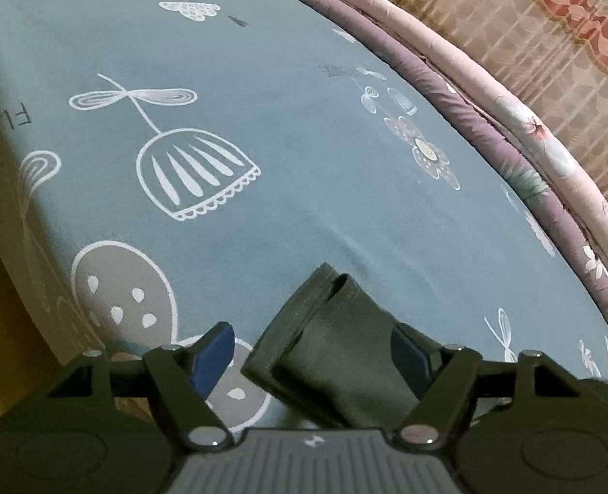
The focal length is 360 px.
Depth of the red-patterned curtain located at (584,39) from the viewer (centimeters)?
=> 155.1 cm
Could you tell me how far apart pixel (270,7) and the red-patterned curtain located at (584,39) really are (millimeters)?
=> 2273 mm
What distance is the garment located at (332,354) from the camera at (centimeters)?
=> 21.4 cm
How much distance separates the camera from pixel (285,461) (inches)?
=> 2.2 in
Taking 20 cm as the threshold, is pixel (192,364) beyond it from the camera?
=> no
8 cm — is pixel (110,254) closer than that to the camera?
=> no
